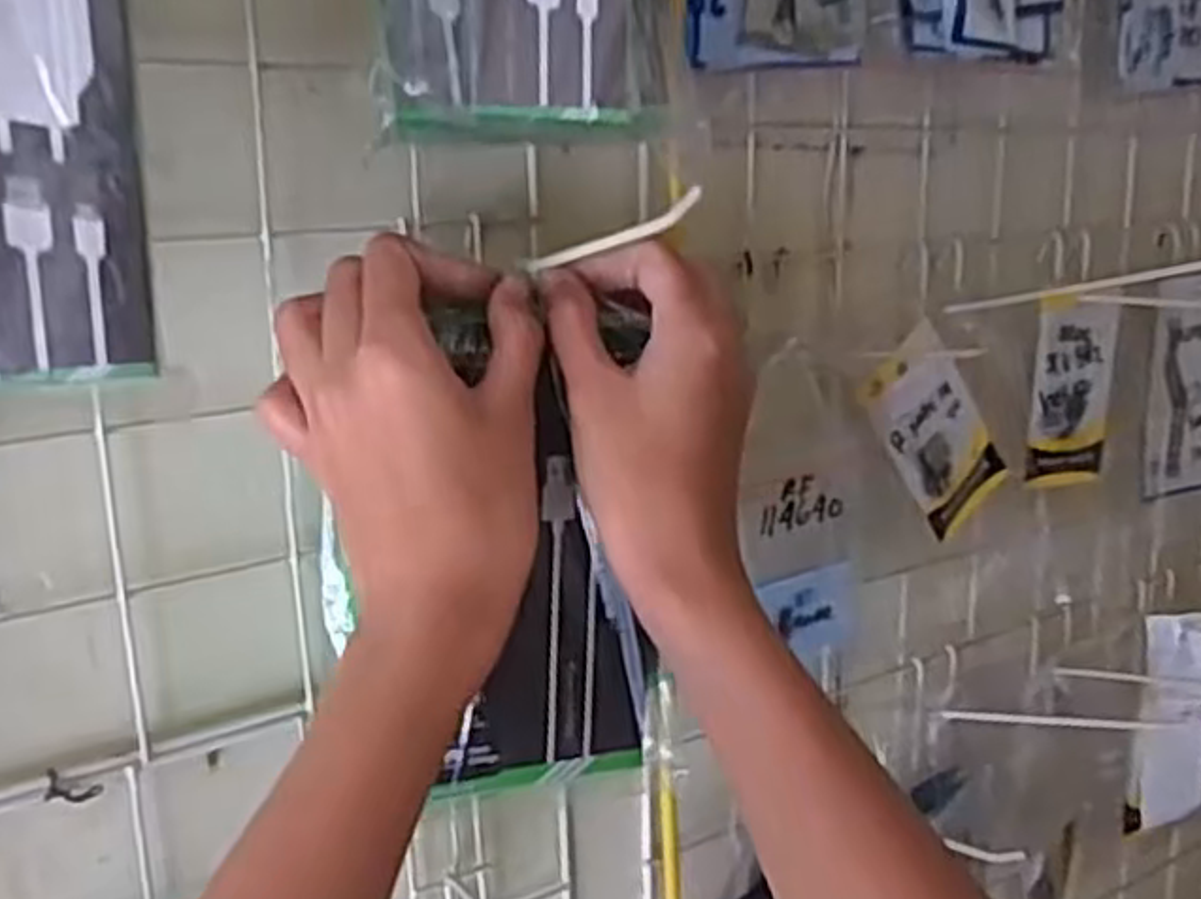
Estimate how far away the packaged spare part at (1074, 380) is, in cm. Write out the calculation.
Endpoints: (1082, 297), (1059, 484)
True size ≈ 10.9 cm
Apparent size = √((1082 − 1059)² + (484 − 297)²) = 188 px
Focal length ≈ 1180 px
Depth = focal length × true size ÷ apparent size = 1180 × 10.9 ÷ 188 = 68.4 cm
